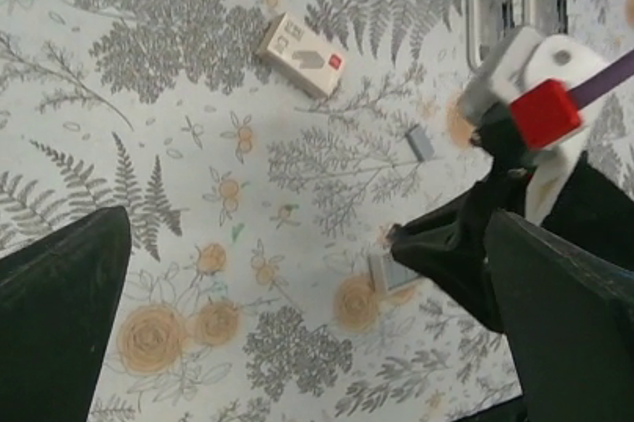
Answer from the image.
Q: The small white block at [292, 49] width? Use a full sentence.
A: A gripper closing on the small white block at [292, 49] needs an opening of about 34 mm.
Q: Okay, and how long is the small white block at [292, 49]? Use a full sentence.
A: Tip to tip, the small white block at [292, 49] measures about 58 mm.
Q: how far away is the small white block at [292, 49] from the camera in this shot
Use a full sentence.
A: The distance from the camera to the small white block at [292, 49] is 393 mm.
